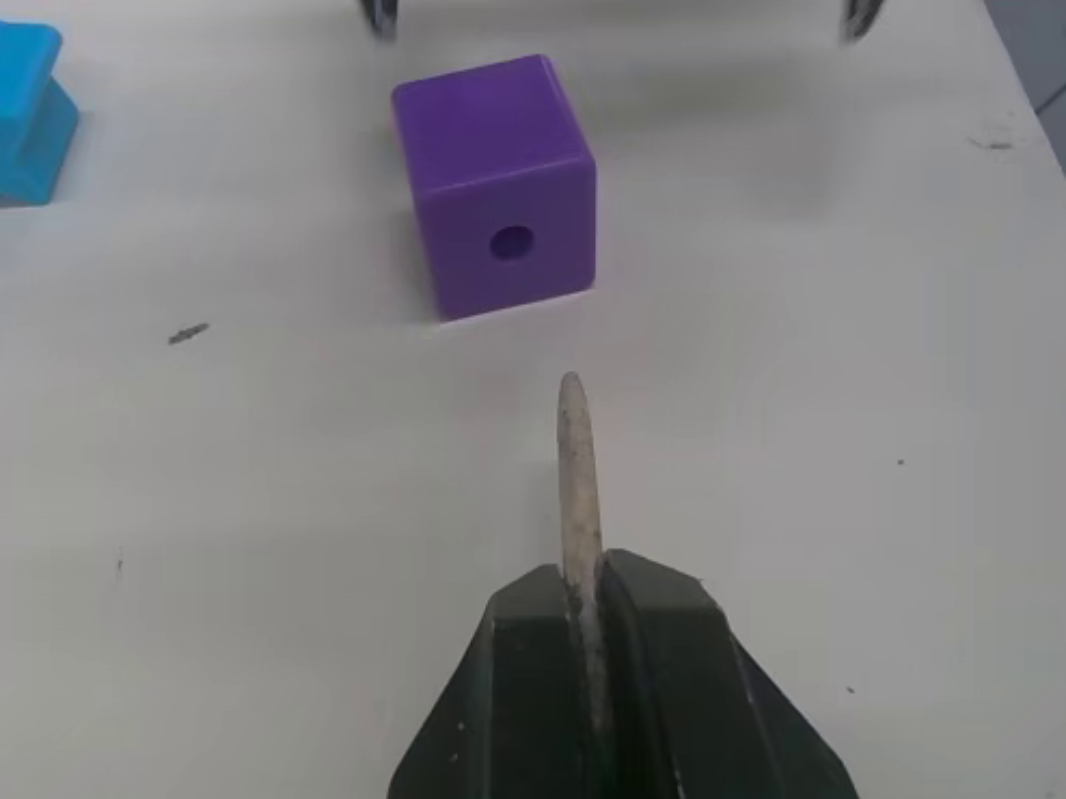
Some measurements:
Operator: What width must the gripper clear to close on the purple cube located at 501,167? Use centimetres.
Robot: 2.8 centimetres.
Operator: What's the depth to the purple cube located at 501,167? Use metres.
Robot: 0.130 metres.
